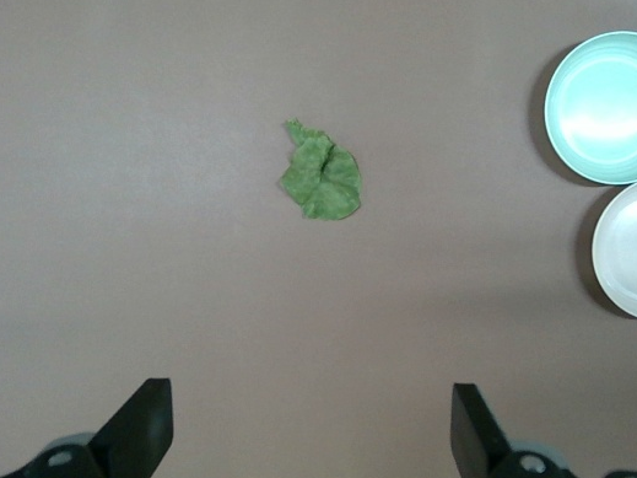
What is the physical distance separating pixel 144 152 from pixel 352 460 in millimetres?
523

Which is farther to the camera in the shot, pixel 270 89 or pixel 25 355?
pixel 25 355

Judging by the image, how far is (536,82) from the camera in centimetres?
62.3

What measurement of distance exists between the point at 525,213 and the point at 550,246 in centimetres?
5.8

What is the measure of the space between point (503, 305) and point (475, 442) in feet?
1.901

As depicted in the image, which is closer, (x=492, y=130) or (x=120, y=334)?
(x=492, y=130)

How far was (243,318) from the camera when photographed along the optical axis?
2.218ft

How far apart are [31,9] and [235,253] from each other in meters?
0.427

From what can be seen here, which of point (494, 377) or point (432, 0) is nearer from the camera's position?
point (432, 0)

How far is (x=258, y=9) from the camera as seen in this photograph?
2.074 feet

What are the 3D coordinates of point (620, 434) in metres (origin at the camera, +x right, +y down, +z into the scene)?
(0.434, 0.281, 0.665)

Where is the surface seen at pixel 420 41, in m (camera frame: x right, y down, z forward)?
(0.137, -0.266, 0.625)

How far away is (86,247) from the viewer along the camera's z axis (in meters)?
0.677

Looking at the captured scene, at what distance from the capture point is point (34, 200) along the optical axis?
0.674 metres

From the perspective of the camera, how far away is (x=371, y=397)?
67.8 cm

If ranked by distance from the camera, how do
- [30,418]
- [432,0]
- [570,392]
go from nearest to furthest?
[432,0] → [570,392] → [30,418]

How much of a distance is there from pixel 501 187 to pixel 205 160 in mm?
407

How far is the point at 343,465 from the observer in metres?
0.690

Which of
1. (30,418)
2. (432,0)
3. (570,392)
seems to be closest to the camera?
(432,0)

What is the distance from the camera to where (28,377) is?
701 mm

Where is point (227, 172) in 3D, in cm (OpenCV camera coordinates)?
(-12.4, -9.1, 65.6)

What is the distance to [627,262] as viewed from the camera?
0.635 meters

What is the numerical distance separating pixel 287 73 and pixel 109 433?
0.585 metres
